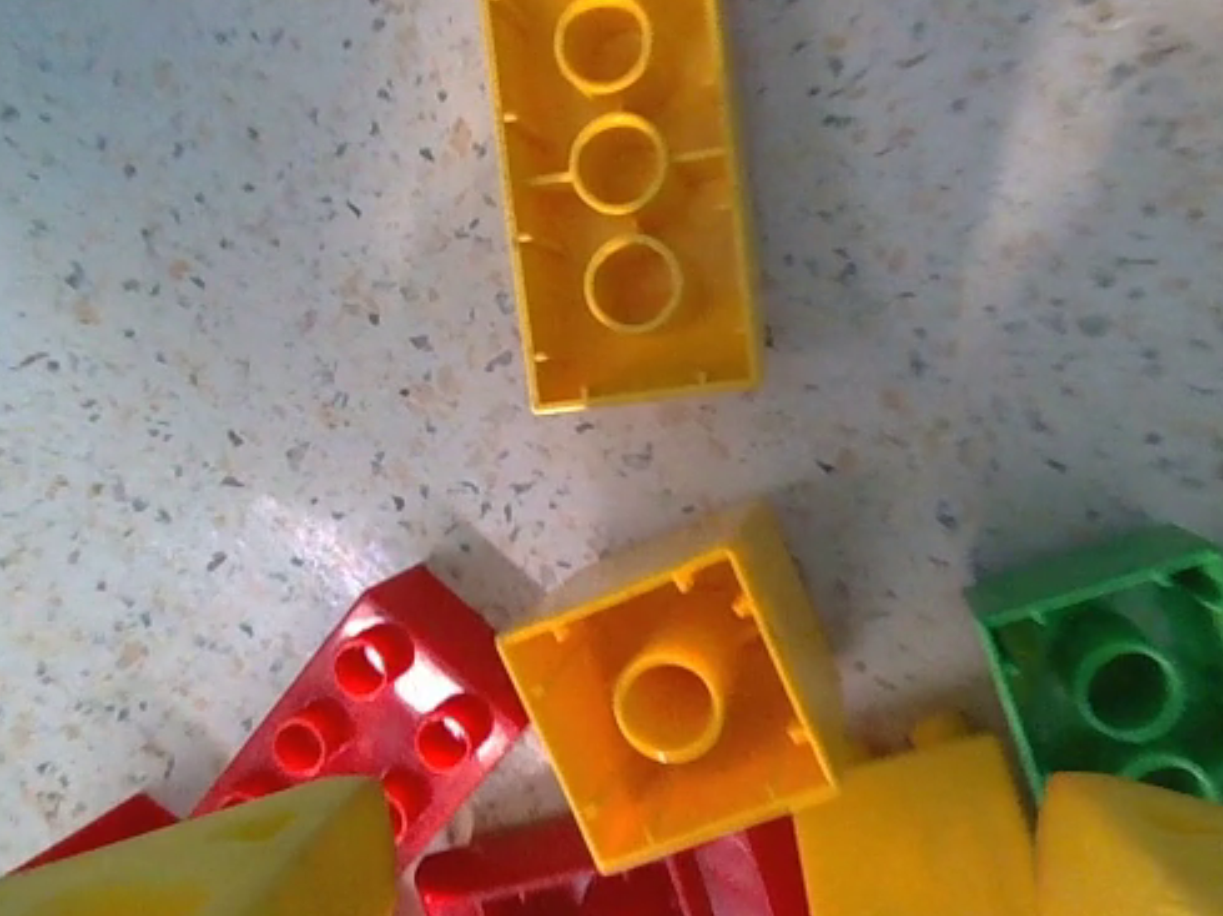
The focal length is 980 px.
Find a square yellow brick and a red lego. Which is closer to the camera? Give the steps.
Square yellow brick: pixel (675, 675), depth ~ 12.2 cm
Red lego: pixel (403, 702), depth ~ 14.4 cm
Depths: 12.2 < 14.4
Closer: square yellow brick
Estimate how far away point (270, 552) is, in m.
0.17
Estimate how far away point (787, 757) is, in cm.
11.6
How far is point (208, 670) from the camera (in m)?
0.17
